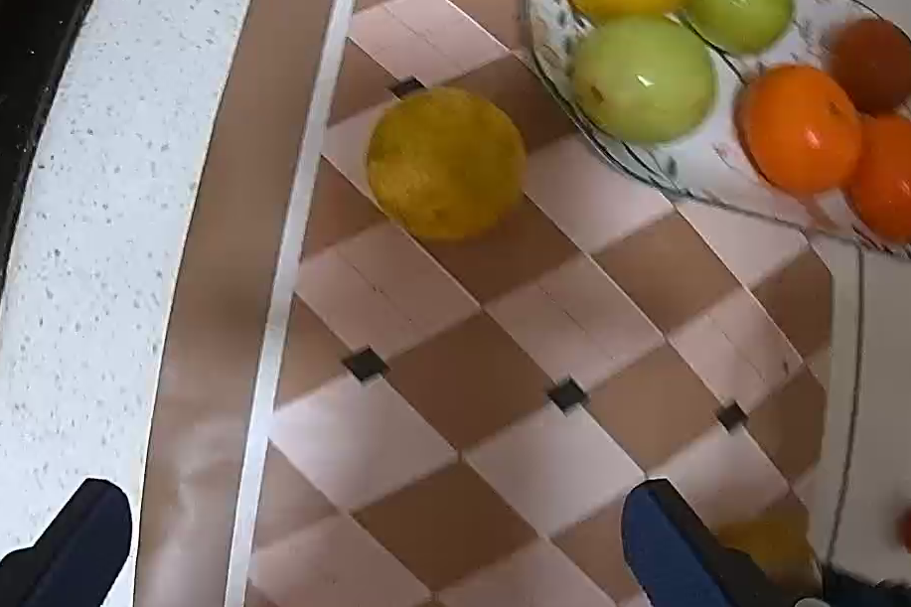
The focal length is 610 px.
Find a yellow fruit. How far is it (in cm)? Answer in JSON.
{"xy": [443, 167], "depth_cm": 19.9}
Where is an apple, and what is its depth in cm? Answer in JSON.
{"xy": [741, 5], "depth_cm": 21.2}
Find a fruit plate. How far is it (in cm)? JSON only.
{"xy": [707, 167], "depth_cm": 24.3}
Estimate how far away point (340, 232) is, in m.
0.250
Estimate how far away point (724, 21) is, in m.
0.221
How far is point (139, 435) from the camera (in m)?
0.240
